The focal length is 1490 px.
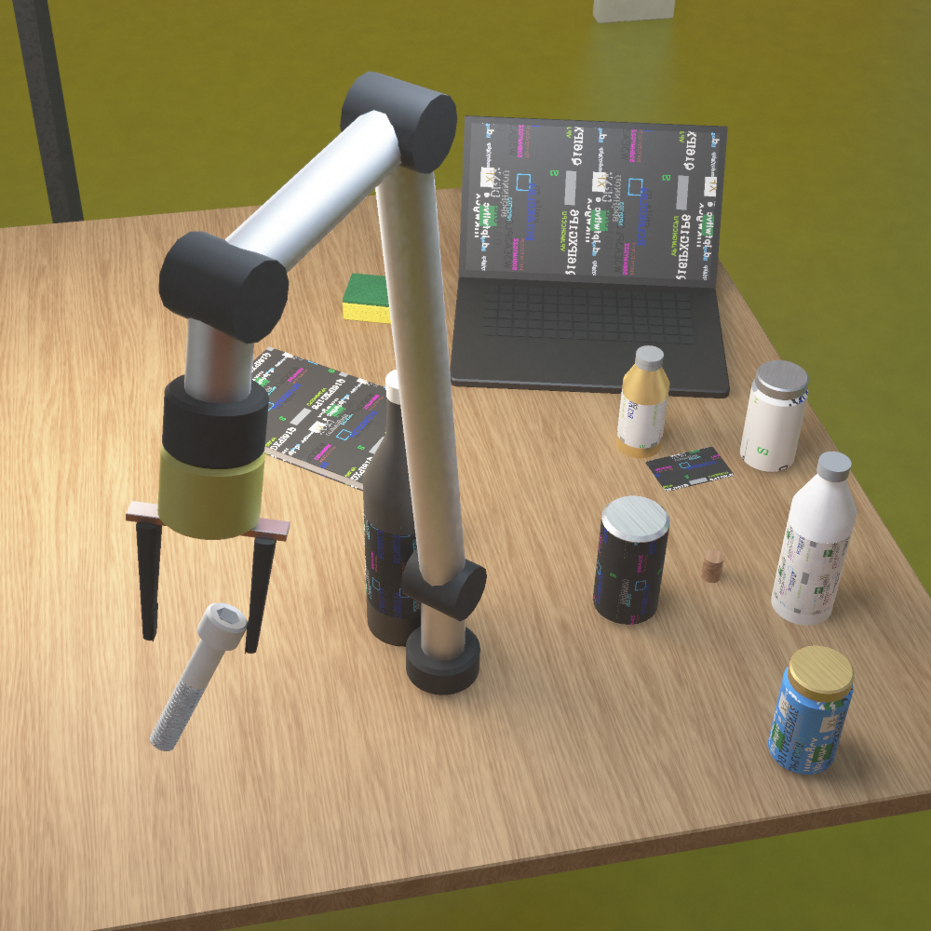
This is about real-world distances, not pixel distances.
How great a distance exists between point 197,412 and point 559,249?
108.3cm

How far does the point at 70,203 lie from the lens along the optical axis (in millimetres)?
2680

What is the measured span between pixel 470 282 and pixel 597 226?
179 millimetres

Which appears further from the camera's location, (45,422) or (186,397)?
(45,422)

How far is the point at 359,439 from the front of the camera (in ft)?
5.55

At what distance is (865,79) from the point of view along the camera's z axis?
4379mm

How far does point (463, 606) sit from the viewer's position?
1.35 metres

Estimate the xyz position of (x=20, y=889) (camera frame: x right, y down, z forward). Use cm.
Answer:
(-37.3, 35.5, 124.9)

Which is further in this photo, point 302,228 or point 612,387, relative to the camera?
point 612,387

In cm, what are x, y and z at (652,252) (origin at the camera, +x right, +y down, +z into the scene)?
(24.3, -27.6, 193.8)

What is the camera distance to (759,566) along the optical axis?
156.5 centimetres

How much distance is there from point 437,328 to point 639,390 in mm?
557

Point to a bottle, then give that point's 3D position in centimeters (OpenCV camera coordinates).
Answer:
[643,405], at (19.7, -6.6, 164.6)

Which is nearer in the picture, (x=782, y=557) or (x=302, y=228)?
(x=302, y=228)

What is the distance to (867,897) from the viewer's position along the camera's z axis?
2.25 meters

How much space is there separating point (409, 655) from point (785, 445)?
1.682ft

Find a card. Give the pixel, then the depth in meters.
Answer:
(689,468), 1.682 meters

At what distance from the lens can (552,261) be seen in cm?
194.4

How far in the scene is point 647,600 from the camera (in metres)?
1.48
